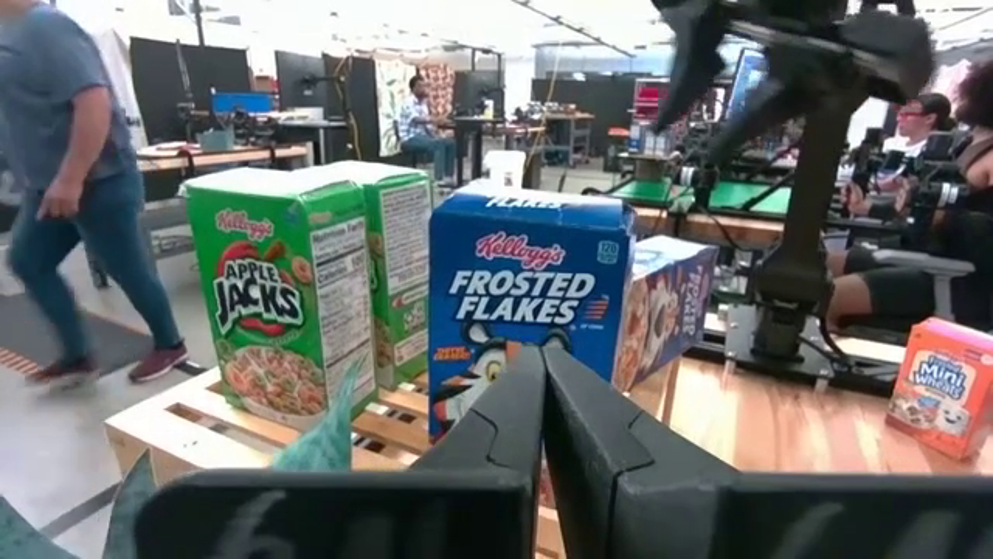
Operator: Let's figure out how wide the green cereal box near (276, 219) is. Round it.
Robot: Roughly 0.08 metres
Operator: Please, the length of the green cereal box near (276, 219)? Round it.
Robot: Roughly 0.13 metres
Operator: In this image, which is closer: the blue box near (532, 247) or the green cereal box near (276, 219)?
Robot: The blue box
